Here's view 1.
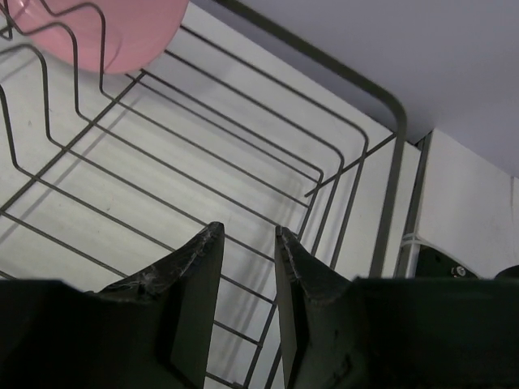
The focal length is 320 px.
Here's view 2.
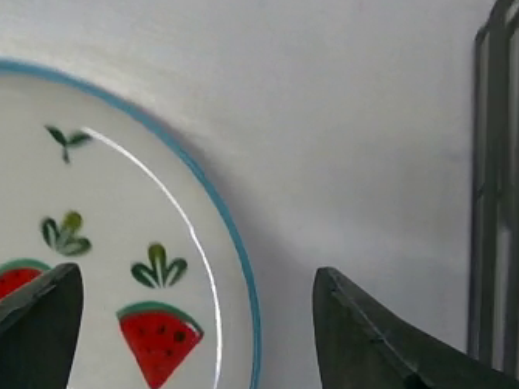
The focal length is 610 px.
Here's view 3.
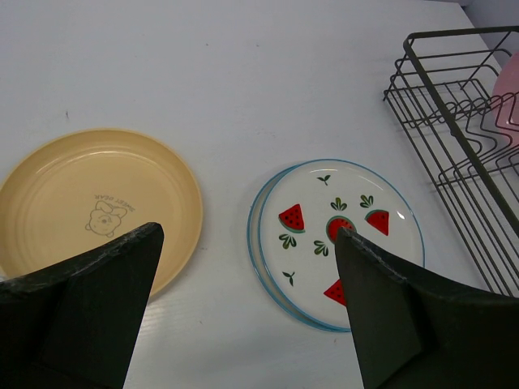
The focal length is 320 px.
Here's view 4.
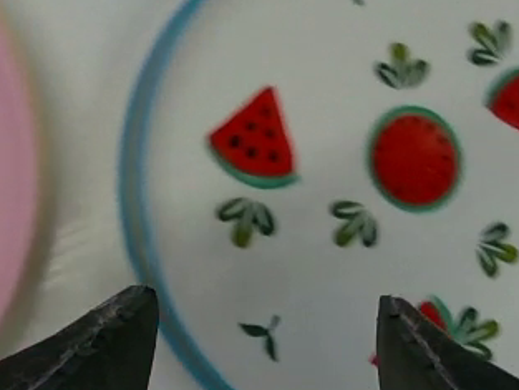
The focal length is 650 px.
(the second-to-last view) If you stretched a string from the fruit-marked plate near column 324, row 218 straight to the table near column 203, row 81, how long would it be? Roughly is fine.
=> 25 cm
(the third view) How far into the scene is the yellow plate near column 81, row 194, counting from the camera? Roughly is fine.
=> 34 cm
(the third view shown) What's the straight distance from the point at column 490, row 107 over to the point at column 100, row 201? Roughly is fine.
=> 65 cm
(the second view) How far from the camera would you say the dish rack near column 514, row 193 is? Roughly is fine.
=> 26 cm
